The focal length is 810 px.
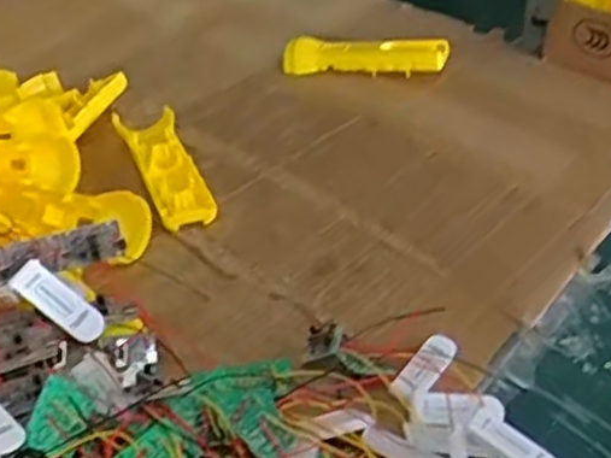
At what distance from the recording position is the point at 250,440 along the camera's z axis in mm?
395

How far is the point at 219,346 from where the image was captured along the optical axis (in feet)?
1.726

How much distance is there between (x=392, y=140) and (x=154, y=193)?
21.1cm

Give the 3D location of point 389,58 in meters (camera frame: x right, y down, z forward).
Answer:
(0.084, -0.169, 0.804)

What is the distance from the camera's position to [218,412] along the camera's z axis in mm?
413

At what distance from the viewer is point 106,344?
47.9 centimetres

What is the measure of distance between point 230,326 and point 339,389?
0.093 meters

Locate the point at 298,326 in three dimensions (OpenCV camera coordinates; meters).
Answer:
(-0.005, 0.065, 0.545)

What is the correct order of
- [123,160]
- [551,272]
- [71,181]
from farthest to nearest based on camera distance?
[123,160], [71,181], [551,272]

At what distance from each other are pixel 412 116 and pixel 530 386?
30.9 cm

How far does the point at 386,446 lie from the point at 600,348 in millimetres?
184

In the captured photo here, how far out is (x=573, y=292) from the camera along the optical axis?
0.583 m

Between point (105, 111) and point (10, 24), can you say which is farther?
point (10, 24)

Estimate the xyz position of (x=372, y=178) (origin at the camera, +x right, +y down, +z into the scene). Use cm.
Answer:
(5.5, -4.1, 66.0)

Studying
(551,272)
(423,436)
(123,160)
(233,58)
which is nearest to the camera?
(423,436)

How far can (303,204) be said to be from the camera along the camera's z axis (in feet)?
2.123

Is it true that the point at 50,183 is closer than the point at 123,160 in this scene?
Yes

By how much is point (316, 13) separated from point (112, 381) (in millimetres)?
575

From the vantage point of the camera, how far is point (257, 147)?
72.2 cm

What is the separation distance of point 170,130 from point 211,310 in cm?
21.8

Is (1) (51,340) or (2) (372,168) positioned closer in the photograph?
(1) (51,340)

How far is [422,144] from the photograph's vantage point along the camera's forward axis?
2.317 feet

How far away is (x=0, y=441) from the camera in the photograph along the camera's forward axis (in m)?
0.386
